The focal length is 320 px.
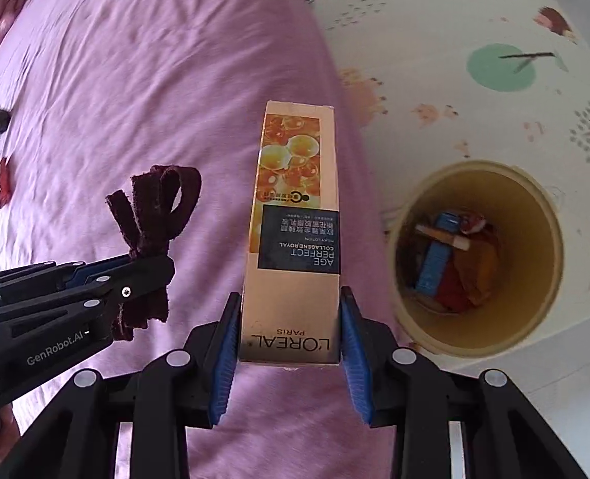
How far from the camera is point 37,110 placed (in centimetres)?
36.0

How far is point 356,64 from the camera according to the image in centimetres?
71.2

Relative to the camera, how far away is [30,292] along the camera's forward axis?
0.121m

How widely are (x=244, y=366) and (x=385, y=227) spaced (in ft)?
1.776

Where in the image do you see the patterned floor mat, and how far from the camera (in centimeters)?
(469, 4), 61.3 centimeters

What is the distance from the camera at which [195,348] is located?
8.1 cm

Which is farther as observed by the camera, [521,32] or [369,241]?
[521,32]

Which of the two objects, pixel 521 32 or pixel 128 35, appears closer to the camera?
pixel 128 35

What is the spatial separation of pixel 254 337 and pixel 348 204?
162 millimetres

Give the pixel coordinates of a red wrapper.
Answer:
(3, 179)

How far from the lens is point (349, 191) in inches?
9.81

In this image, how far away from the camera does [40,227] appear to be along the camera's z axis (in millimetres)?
312

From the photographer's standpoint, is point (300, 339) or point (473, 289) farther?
point (473, 289)

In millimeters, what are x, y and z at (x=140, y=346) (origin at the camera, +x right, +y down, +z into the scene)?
(-131, 93, 235)

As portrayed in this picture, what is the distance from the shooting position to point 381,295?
0.251m

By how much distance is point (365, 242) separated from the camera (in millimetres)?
242

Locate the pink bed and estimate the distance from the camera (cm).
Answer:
[146, 45], 27.3 cm

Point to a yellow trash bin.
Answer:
(541, 286)

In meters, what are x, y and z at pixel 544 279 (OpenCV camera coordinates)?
(0.377, 0.068, 0.364)

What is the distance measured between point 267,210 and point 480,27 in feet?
2.998

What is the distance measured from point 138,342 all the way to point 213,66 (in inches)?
9.89
